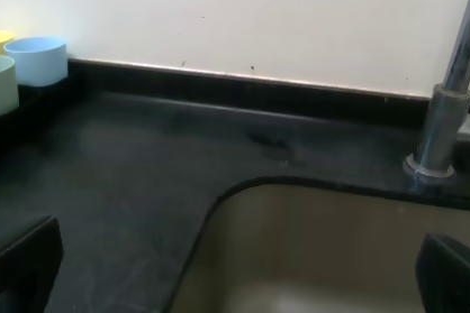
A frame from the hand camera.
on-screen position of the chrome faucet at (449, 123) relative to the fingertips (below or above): above
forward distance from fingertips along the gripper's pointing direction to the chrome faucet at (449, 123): 257 millimetres
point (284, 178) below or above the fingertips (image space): above
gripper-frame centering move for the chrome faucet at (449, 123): 208 millimetres right and 108 millimetres down
